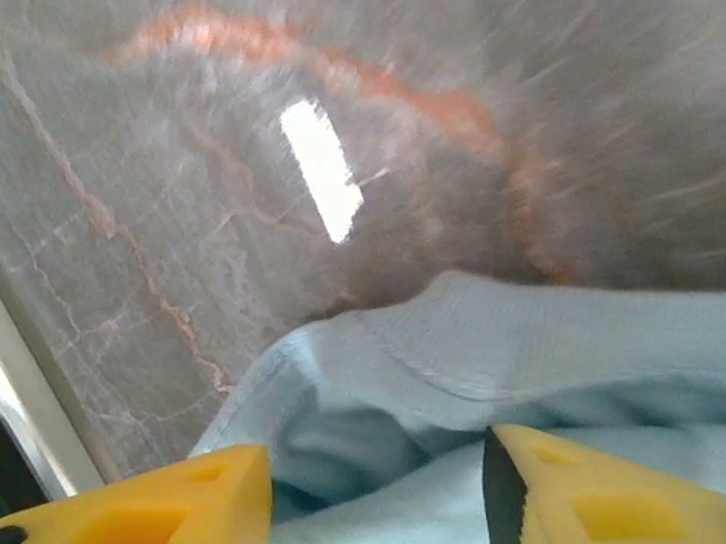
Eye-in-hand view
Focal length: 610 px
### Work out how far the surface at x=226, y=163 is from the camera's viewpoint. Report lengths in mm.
Roughly 116 millimetres

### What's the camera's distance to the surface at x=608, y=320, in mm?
Roughly 102 millimetres

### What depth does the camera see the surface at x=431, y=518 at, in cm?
Roughly 10.8 centimetres

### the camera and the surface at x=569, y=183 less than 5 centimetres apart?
No

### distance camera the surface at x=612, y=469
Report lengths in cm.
Roughly 7.7 centimetres

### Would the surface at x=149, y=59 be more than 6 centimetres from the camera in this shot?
Yes

